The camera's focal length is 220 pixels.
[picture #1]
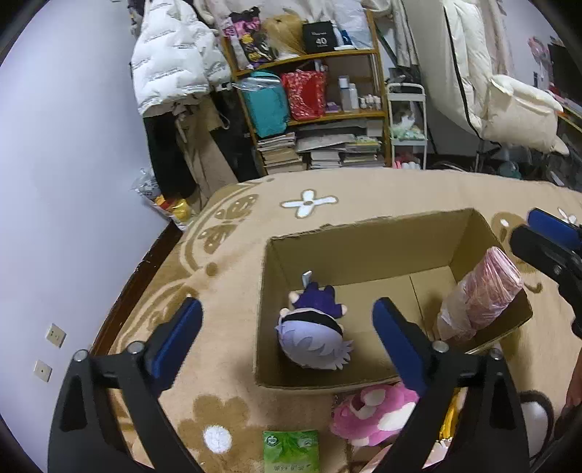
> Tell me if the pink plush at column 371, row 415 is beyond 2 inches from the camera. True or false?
True.
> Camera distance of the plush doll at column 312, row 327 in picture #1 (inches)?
8.0
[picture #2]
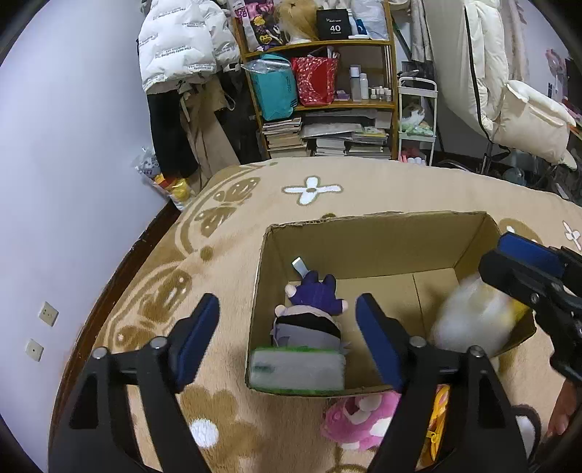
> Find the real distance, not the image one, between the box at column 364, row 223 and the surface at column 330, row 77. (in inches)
37.7
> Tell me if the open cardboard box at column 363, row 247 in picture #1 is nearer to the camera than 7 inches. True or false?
False.
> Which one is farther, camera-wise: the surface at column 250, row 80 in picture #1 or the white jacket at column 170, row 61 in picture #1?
surface at column 250, row 80 in picture #1
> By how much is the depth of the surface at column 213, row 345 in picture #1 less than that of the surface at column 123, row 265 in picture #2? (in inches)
26.5
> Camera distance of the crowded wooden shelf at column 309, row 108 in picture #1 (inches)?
37.3
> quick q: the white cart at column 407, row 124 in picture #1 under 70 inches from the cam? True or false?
True.
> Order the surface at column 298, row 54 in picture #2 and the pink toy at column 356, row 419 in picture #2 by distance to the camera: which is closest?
pink toy at column 356, row 419 in picture #2
